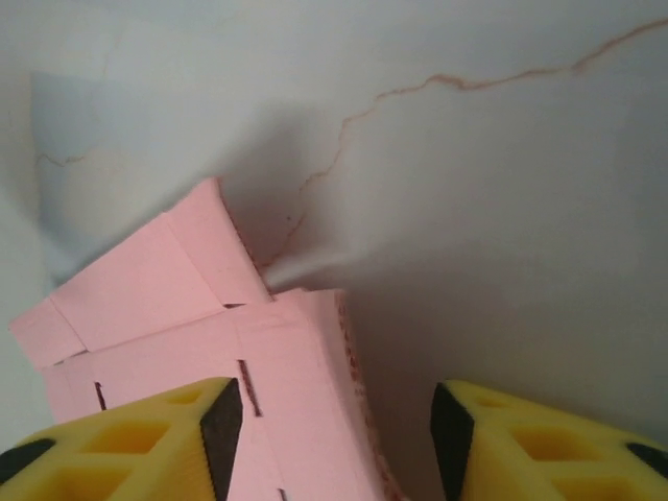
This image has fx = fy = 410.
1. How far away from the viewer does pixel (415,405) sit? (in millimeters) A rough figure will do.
It's about 98 mm away.
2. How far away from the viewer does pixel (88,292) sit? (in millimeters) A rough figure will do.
It's about 194 mm away.
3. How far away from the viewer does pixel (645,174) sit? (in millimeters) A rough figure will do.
It's about 64 mm away.
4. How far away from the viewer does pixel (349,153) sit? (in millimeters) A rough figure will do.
It's about 99 mm away.
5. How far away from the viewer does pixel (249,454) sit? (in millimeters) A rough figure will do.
It's about 143 mm away.
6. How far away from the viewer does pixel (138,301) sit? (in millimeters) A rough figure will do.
It's about 169 mm away.
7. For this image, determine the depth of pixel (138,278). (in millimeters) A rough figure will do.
The camera is 162 mm from pixel (138,278).
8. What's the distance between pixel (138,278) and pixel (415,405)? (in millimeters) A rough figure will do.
119 mm or so.
